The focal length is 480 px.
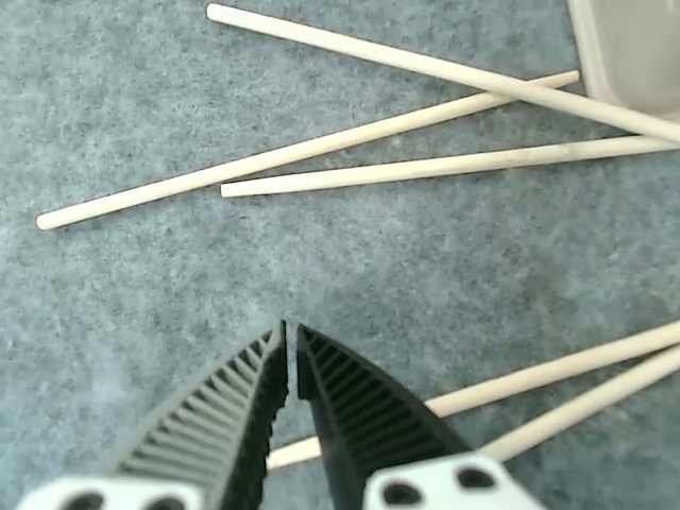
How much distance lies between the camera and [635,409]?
0.15 meters

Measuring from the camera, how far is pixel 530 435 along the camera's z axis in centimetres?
14.3

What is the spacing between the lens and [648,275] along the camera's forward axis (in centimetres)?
15.4

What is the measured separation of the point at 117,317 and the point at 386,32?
138mm

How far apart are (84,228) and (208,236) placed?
0.05m

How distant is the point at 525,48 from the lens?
0.555 ft

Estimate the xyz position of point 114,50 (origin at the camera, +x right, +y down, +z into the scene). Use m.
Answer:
(-0.085, -0.078, 0.183)

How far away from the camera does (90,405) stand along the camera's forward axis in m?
0.16

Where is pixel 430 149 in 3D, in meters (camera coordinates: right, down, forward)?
(0.032, -0.037, 0.166)

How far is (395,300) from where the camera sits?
0.16m

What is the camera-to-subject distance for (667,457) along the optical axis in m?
0.14

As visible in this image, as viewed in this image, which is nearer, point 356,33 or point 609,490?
point 609,490

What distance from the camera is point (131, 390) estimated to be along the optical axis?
16.1 centimetres

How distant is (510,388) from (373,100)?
106 millimetres

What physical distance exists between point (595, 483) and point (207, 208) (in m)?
0.15

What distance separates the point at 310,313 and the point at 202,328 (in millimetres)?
37

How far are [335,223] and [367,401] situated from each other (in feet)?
0.26

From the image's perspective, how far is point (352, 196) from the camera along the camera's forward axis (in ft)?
0.54

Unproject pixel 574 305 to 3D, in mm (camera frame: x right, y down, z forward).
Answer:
(75, 16, 154)
